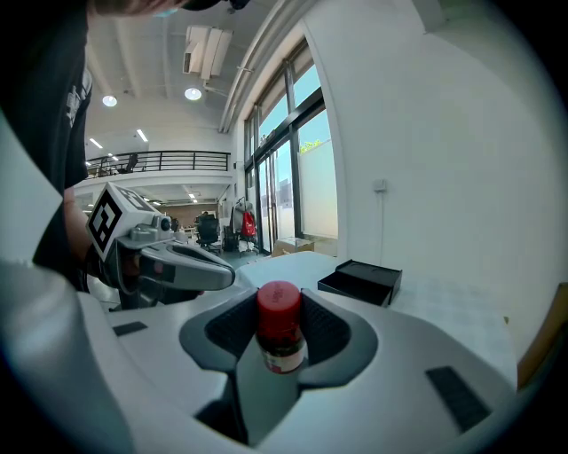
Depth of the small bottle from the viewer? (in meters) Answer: 0.08 meters.
